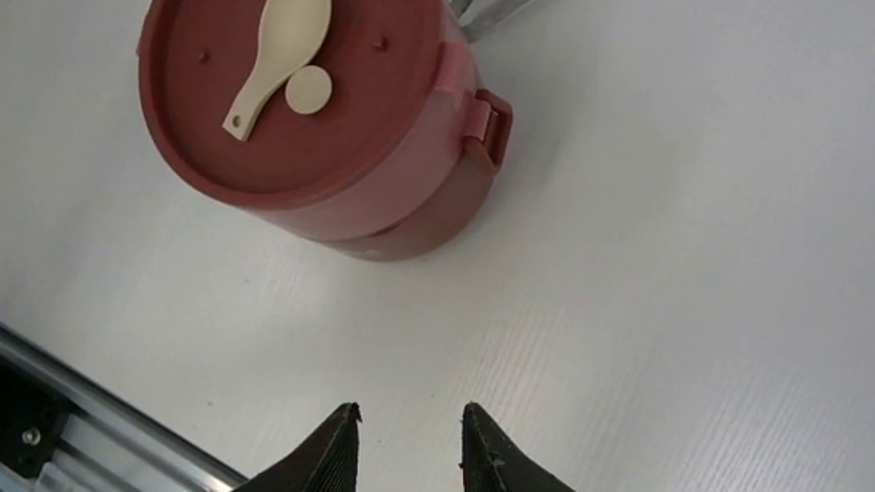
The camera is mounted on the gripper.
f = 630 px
find the forward offset of the maroon lid at pixel [200, 35] from the fingertips along the tool axis Answer: 20.9cm
After a 11cm push forward along its pointing axis, is the end effector still shy of the small beige spoon at pixel [299, 7]? True or false? Answer: True
Does the ray from the fingers go within 5cm of the maroon lid at pixel [200, 35]? True or false? Answer: False
